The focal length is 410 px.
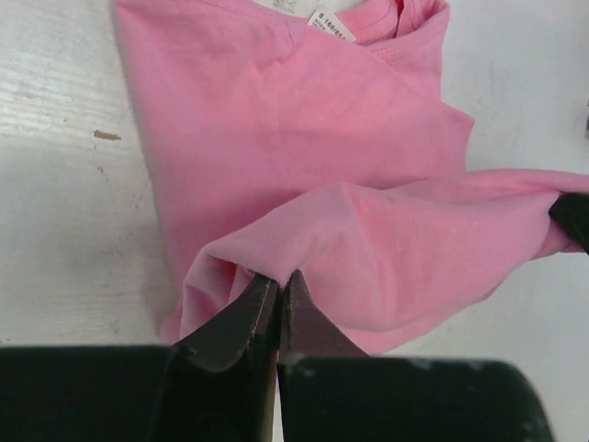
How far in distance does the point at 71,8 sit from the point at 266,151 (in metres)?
0.118

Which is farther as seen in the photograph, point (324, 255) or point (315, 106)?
point (315, 106)

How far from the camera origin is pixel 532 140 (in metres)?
0.409

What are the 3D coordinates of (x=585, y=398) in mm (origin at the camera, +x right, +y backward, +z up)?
(426, -586, -261)

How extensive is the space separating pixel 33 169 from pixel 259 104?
12.1 cm

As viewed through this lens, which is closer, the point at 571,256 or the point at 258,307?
the point at 258,307

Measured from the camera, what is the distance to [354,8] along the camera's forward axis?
0.882 feet

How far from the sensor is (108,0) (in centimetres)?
19.5

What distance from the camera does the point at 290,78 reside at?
24.7 centimetres

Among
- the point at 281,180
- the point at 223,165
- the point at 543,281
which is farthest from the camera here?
the point at 543,281

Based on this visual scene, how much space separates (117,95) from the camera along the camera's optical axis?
203 millimetres

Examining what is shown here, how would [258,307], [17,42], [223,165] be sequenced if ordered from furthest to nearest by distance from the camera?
[223,165] → [17,42] → [258,307]

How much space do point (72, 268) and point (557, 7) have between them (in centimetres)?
47.8

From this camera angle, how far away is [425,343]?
36.2 cm

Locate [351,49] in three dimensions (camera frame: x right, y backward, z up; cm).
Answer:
(3.6, -26.3, 11.0)

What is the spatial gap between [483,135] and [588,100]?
0.199 m

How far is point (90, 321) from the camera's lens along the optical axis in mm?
210

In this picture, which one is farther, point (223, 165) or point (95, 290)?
point (223, 165)

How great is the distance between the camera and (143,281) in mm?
222

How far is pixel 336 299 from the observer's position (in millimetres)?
164

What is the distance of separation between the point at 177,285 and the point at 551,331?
18.70 inches

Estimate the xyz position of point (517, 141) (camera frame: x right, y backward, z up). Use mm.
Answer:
(217, -396, 77)

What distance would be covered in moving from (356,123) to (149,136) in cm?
13.6
